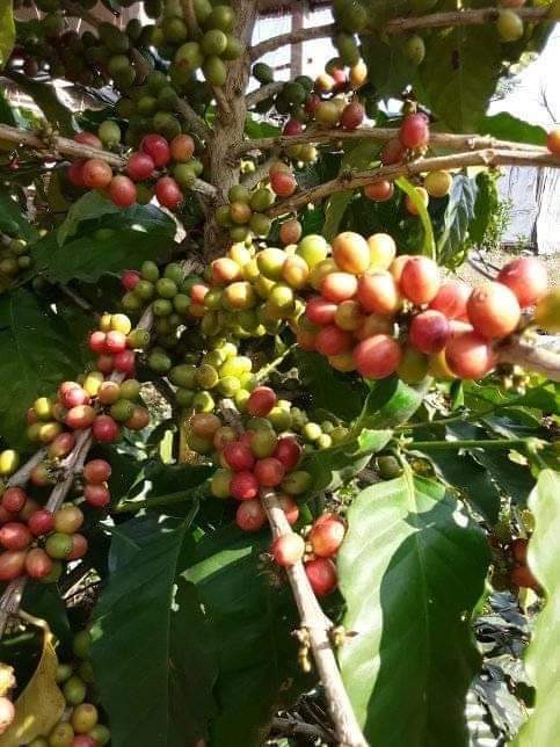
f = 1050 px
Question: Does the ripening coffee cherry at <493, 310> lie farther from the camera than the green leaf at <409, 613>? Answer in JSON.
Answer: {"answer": false}

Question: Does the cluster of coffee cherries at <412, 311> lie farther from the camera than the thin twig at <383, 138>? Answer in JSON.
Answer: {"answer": false}

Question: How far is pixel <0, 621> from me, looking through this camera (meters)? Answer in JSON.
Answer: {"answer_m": 0.379}

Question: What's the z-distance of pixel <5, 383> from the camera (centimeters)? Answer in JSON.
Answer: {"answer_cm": 49.1}

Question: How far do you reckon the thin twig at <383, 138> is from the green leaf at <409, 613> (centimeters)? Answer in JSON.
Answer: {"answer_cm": 19.5}

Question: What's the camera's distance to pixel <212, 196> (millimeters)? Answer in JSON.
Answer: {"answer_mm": 483}

